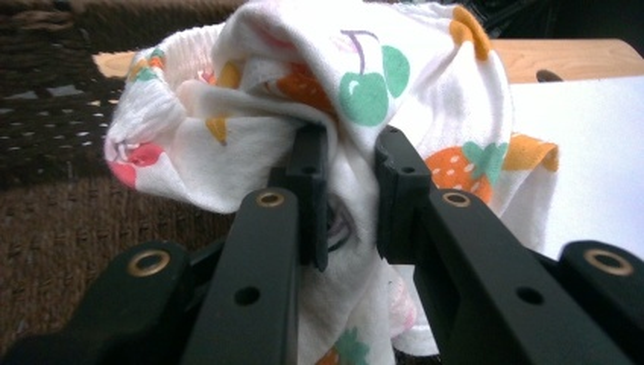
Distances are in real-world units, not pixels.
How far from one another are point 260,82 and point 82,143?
0.176 metres

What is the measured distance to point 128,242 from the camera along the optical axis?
205 millimetres

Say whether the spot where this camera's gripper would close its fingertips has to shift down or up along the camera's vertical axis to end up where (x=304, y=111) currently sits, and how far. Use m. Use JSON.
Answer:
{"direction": "up", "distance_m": 0.018}

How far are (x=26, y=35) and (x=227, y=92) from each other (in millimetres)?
109

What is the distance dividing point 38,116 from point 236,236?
0.623 ft

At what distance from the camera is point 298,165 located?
87 mm

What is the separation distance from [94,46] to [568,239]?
0.386 meters

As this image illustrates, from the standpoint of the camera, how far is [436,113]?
0.121 metres

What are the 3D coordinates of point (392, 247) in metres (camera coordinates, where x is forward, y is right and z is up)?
(0.091, 0.019, -0.018)

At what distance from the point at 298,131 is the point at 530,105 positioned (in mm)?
385

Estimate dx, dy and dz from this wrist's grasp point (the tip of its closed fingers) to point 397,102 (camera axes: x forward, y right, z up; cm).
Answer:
(0.1, 2.0, 2.2)

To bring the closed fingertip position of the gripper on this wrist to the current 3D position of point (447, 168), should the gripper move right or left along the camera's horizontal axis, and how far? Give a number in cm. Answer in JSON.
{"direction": "right", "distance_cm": 4.0}

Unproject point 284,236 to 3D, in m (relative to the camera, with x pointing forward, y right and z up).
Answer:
(0.067, -0.007, -0.011)

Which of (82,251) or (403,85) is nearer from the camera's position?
(403,85)

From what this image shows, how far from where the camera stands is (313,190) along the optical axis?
0.271 feet

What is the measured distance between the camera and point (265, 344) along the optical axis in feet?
0.151

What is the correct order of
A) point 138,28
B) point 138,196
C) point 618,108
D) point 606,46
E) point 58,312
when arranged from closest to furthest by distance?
1. point 138,28
2. point 58,312
3. point 138,196
4. point 618,108
5. point 606,46

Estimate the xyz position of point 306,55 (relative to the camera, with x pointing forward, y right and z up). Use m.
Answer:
(0.096, -0.005, 0.037)

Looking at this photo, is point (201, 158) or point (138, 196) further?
point (138, 196)

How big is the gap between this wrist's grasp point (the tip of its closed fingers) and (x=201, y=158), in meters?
0.045

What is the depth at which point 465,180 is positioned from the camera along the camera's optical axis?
11.8 cm

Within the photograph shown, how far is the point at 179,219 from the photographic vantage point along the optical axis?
219 mm

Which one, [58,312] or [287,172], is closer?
[287,172]

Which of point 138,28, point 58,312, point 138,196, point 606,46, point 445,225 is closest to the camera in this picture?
point 445,225

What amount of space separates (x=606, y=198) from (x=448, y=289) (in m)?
0.382

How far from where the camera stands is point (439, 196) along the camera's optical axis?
81 millimetres

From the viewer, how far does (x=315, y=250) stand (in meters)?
0.087
